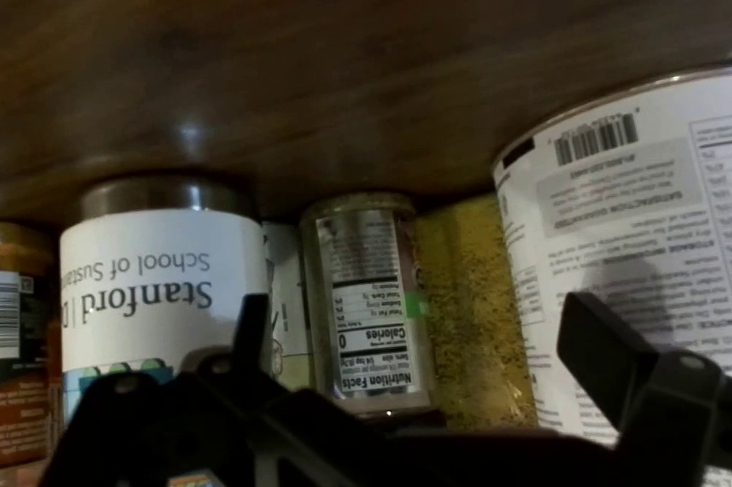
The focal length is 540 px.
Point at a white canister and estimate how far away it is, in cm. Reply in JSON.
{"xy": [164, 265], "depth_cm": 17.8}
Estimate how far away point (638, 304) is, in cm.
15.8
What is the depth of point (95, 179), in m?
0.188
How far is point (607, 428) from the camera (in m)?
0.161
